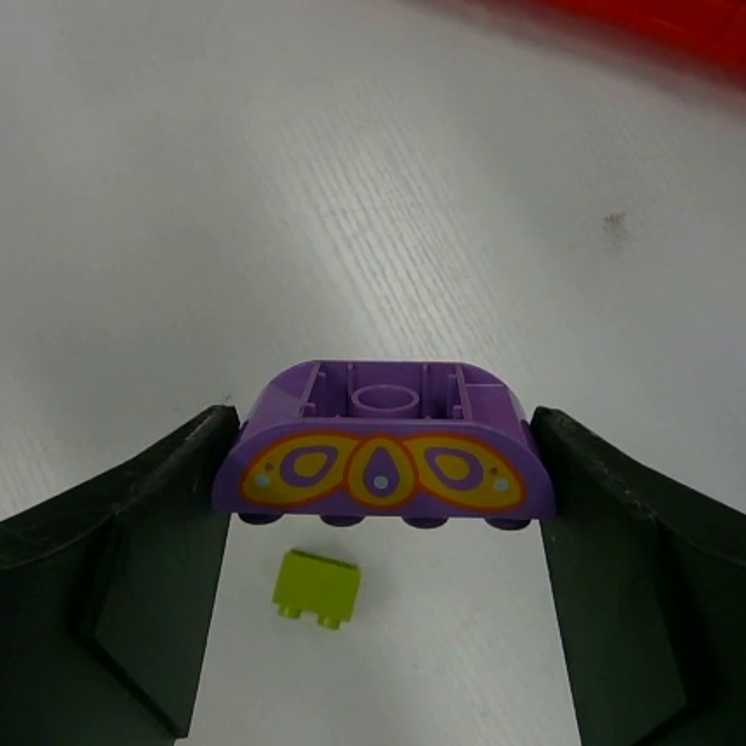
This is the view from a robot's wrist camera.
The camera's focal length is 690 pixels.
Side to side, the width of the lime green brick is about 2.1 cm.
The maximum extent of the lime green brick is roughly 3.2 cm.
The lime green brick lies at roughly 26.5 cm from the camera.
